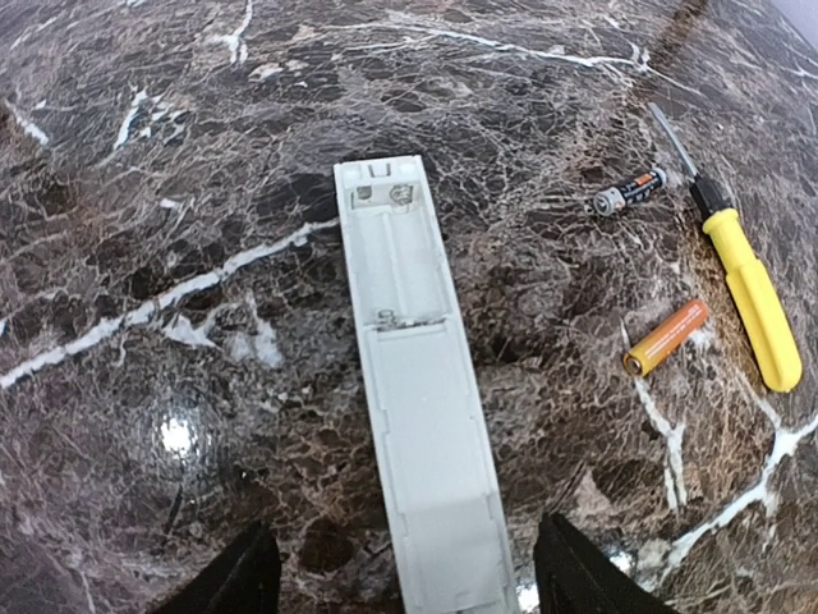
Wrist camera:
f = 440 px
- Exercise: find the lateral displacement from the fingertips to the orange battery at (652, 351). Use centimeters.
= 8.5 to the right
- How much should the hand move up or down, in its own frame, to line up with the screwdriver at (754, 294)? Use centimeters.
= 3.6 up
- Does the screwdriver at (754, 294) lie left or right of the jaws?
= right
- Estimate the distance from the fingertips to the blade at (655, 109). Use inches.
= 9.0
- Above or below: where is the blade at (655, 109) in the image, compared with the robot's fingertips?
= Above
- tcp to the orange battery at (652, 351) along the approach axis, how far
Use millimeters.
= 55
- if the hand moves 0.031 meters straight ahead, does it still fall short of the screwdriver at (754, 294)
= Yes
